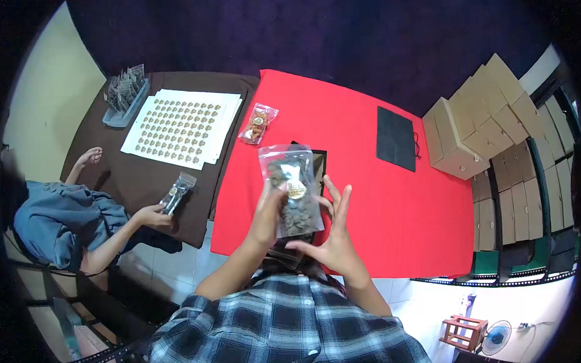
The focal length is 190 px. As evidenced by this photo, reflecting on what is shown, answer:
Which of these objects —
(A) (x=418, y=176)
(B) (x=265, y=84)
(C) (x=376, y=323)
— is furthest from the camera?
(B) (x=265, y=84)

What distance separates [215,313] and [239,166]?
0.492 m

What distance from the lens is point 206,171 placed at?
0.685 meters

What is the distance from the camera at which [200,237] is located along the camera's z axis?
2.026ft

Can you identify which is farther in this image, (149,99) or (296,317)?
(149,99)

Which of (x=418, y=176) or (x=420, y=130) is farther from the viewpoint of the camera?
(x=420, y=130)

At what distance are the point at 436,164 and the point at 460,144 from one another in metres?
0.182

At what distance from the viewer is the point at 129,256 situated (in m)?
1.191

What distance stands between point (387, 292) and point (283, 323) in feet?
5.116

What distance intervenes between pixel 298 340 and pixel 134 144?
96.6cm

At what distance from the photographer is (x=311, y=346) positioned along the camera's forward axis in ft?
0.595

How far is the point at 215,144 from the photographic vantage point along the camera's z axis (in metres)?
0.715

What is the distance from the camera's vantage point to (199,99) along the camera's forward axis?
2.535 ft

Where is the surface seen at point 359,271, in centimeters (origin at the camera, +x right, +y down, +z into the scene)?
(12.6, 16.5, 30.6)

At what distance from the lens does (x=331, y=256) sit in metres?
0.292

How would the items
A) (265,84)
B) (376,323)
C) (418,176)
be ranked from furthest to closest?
(265,84) → (418,176) → (376,323)

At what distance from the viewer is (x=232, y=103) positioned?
0.780 m

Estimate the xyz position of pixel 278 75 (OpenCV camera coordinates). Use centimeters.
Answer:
(-5.7, -49.7, 80.1)

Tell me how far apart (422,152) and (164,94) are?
1335mm

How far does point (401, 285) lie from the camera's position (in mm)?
1324

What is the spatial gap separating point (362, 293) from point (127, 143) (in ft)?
3.517

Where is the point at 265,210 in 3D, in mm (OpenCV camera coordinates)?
(-38, 44, 287)
